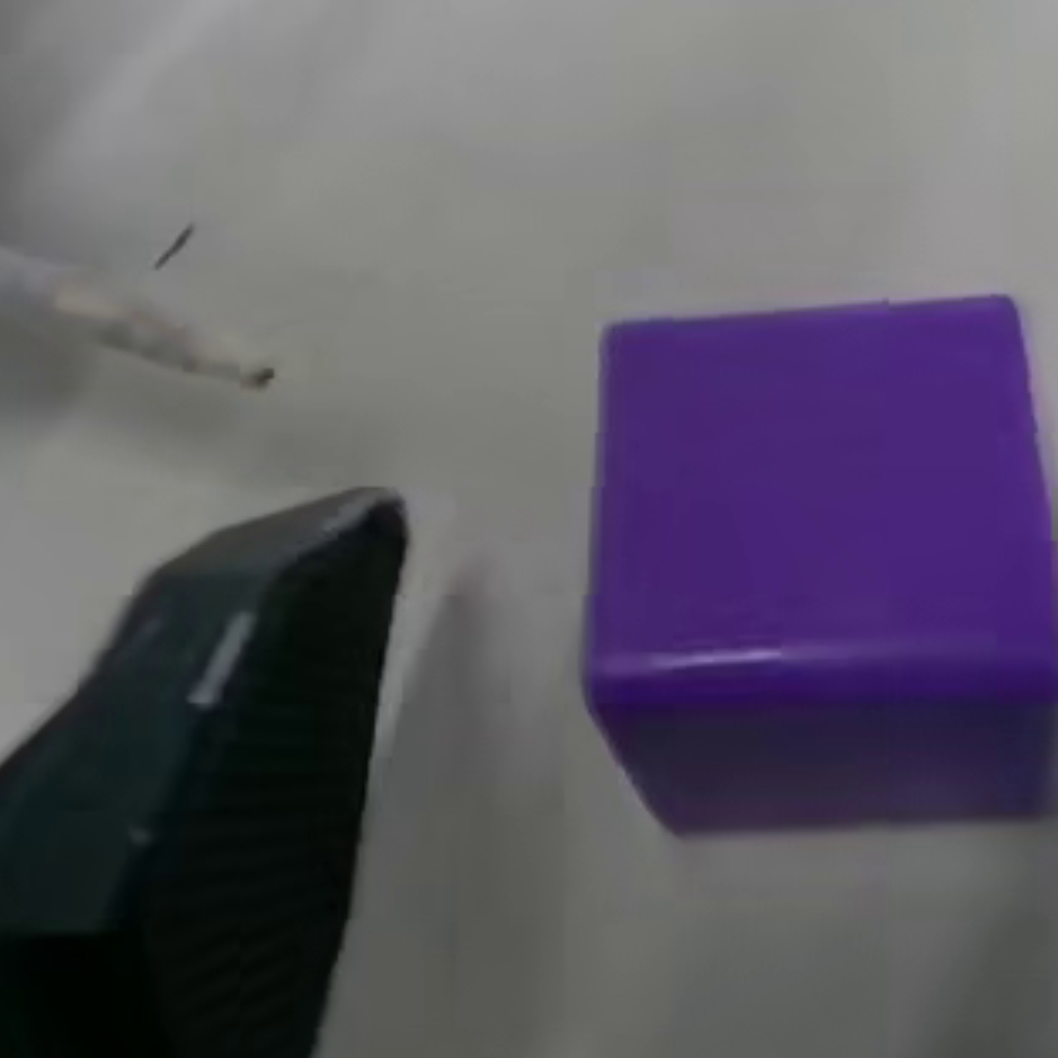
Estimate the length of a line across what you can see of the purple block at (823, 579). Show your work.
Actual size ≈ 3.6 cm
Endpoints: (809, 309), (836, 825)
Size in pixels = sqrt((836 - 809)^2 + (825 - 309)^2) = 517 px
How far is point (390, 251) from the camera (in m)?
0.135
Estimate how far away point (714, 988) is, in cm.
9.2
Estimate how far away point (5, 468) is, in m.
0.128
